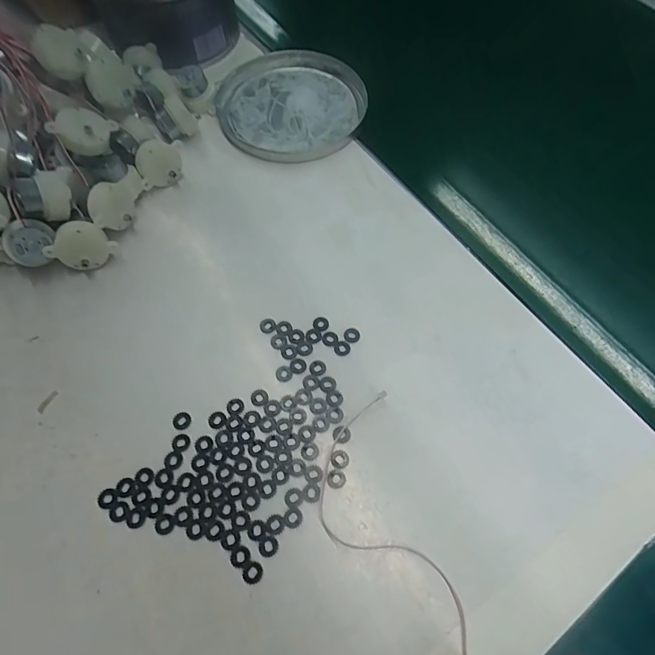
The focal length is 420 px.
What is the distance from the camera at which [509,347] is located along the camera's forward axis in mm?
280

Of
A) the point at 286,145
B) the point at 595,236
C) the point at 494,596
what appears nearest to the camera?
the point at 494,596

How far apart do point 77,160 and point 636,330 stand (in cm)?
94.9

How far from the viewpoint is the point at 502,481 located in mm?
240

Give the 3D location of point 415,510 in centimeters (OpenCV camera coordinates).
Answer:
(4.9, 10.1, 23.3)

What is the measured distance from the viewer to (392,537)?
22.8cm

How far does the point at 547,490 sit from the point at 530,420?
1.58 inches

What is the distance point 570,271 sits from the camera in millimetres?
855

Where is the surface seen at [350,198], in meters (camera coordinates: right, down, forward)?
(0.019, -0.102, 0.331)

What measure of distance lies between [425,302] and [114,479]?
222 millimetres

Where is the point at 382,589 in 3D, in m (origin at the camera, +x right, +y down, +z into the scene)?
(0.028, 0.136, 0.219)

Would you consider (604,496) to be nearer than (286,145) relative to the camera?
Yes

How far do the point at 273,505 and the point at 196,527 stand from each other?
4.3cm

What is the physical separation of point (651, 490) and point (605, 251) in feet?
2.29

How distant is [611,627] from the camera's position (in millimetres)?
214

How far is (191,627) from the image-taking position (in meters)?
0.21

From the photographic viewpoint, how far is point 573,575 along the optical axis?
22.3 centimetres

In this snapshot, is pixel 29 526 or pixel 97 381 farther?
pixel 97 381

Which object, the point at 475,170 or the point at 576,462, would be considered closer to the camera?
the point at 576,462

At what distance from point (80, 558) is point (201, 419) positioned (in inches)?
3.61

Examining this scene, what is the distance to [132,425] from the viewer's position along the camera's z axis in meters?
0.26

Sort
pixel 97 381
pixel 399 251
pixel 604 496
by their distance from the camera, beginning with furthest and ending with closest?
pixel 399 251, pixel 97 381, pixel 604 496

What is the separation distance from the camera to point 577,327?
0.29 meters
